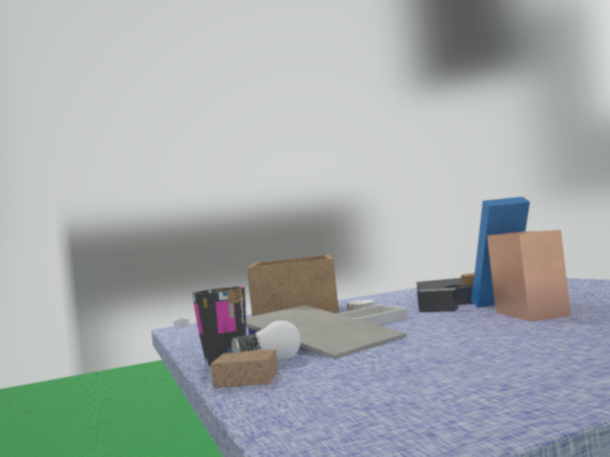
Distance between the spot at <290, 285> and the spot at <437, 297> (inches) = 9
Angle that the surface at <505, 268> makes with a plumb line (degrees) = 0
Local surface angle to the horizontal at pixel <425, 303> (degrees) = 90
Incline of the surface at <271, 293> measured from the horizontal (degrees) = 90
